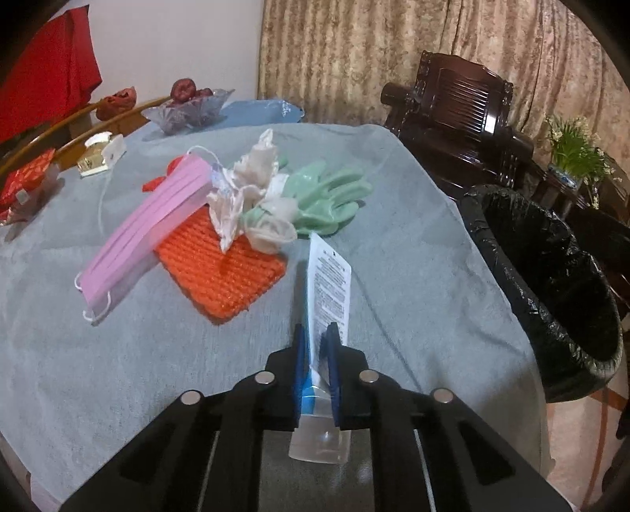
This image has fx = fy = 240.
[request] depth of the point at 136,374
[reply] 115 millimetres
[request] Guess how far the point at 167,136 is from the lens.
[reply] 483 millimetres
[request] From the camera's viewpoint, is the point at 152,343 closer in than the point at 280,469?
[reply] No
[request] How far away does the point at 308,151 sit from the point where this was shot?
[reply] 344 millimetres
